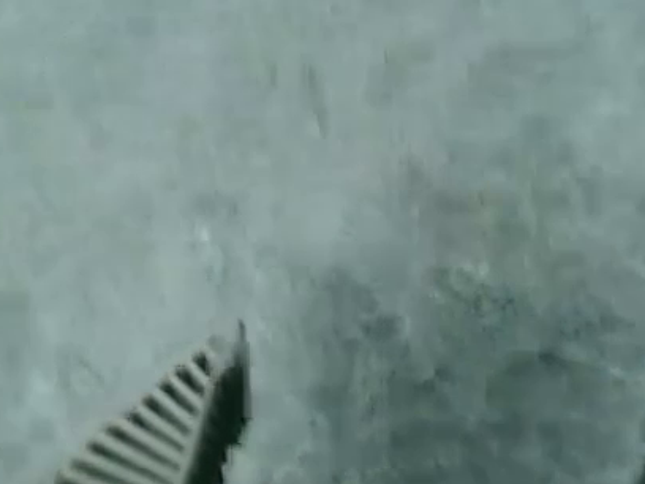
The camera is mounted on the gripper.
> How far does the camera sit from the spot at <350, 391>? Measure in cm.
19.1 cm.
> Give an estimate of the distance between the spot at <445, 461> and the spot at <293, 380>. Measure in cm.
4.5 cm.
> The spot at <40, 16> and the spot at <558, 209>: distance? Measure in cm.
18.3 cm.
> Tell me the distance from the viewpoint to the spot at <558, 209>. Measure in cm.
20.5 cm.
